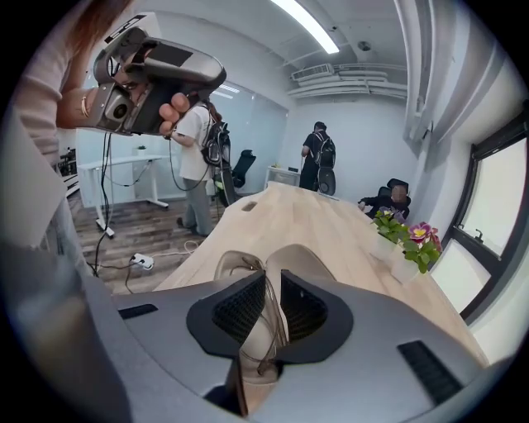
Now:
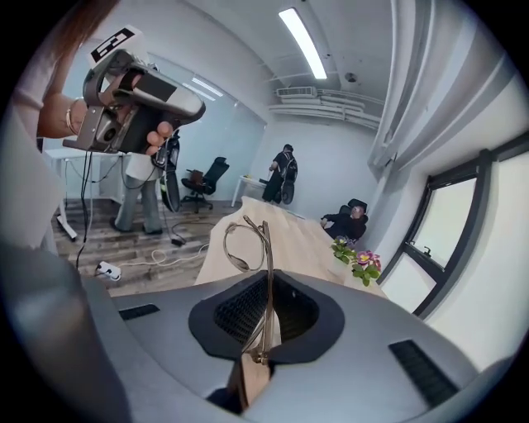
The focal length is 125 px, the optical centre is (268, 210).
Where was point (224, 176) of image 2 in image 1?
[252, 168]
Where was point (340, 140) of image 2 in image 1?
[370, 116]
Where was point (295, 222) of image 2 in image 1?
[327, 203]
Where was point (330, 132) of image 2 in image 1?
[357, 108]
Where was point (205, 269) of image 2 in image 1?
[207, 245]
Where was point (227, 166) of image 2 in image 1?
[254, 157]
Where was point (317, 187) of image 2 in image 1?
[351, 169]
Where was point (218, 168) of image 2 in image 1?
[245, 161]
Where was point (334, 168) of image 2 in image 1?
[367, 146]
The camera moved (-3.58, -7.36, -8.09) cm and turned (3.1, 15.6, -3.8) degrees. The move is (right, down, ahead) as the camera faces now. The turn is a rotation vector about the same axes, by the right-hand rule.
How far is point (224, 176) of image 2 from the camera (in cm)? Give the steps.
Match in image 1: (252, 168)
Lens distortion: small
Corrected for the turn = (252, 168) rotated by (-3.1, -15.6, 3.8) degrees = (219, 171)
Disparity in x = 219 - 224 = -5 px, too small to triangulate
Depth by eye ≈ 293.6 cm
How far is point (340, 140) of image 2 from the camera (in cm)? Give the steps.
Match in image 1: (370, 116)
Lens distortion: too large to triangulate
Depth by eye ≈ 227.8 cm
